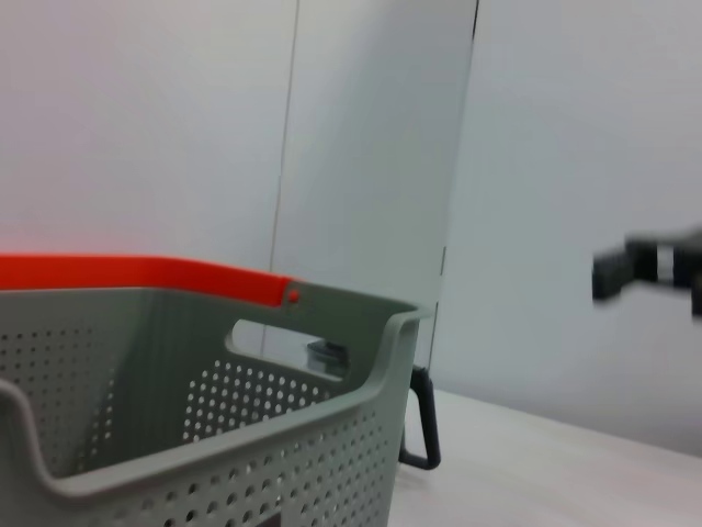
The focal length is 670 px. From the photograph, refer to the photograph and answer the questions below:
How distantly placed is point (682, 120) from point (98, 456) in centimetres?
78.3

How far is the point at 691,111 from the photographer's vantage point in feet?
2.804

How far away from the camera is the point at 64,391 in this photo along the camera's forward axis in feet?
1.561

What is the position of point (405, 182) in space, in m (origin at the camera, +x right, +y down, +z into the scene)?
(0.082, -0.115, 0.897)

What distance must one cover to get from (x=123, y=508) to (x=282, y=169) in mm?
493

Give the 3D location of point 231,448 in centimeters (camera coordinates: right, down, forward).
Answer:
(-4.1, 6.6, 24.5)

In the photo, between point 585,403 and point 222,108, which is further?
point 585,403

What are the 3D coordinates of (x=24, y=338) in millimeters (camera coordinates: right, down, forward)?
(-212, 47, 447)

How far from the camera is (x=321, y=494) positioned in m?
0.316

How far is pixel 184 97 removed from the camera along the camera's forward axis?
0.555 m

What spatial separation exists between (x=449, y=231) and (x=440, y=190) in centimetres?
6.2

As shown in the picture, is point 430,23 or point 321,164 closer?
point 321,164

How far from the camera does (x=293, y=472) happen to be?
0.296m

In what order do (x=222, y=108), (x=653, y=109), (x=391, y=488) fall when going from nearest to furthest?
1. (x=391, y=488)
2. (x=222, y=108)
3. (x=653, y=109)

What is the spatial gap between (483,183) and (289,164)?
0.390m

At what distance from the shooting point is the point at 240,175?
2.053ft

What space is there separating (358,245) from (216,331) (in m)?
0.335

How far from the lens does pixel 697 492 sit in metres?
0.687

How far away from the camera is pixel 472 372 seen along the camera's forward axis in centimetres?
98.5

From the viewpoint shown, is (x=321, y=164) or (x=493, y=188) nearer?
(x=321, y=164)

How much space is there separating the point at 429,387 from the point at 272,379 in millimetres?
177

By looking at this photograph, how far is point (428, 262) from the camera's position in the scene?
988 millimetres

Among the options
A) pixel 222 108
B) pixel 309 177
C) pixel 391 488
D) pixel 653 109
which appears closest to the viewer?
pixel 391 488
